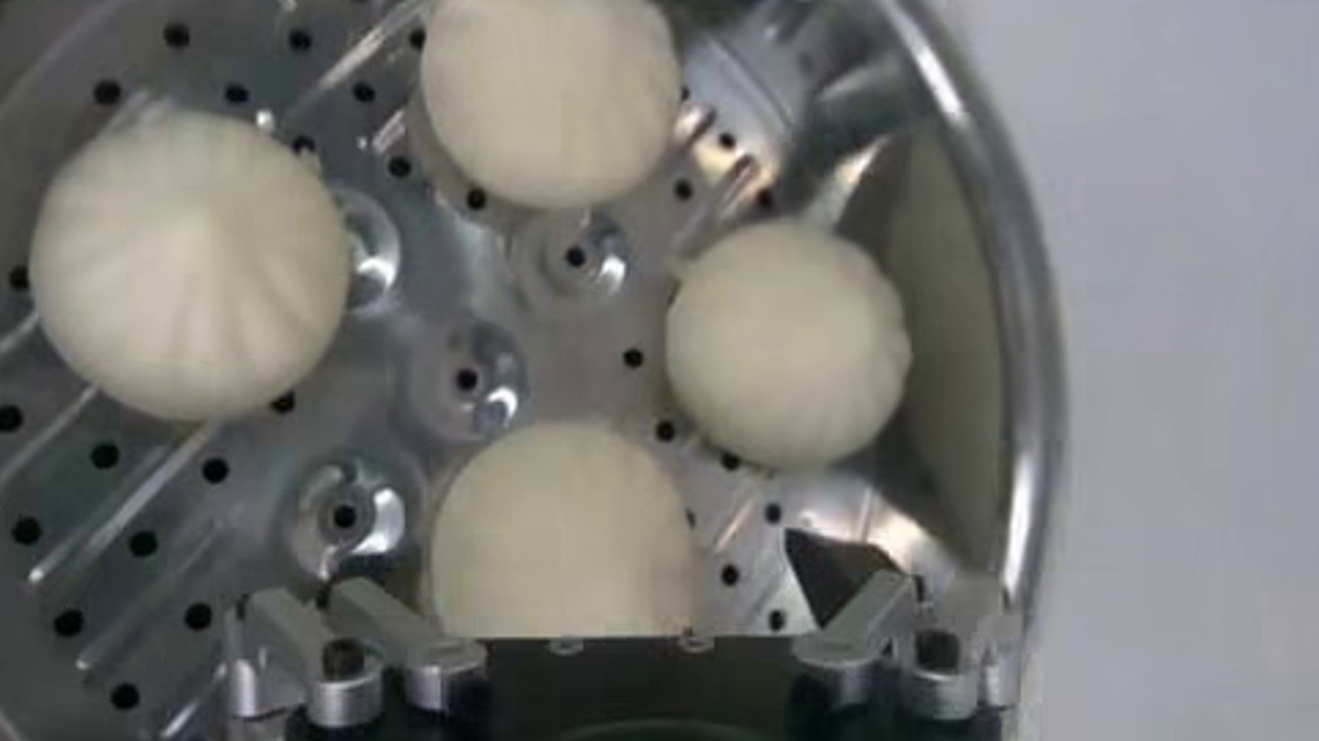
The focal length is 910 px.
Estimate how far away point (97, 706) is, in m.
0.220
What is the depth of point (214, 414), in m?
0.220
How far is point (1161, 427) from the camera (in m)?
0.432
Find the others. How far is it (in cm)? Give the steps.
Location: (190, 266)
Edge pixels: (56, 180), (323, 351)
Size in pixels = sqrt((323 - 56)^2 + (351 - 180)^2) = 317 px
True size: about 7.3 cm
Distance = focal length * true size / size in pixels = 910 * 7.3 / 317 = 21.0 cm
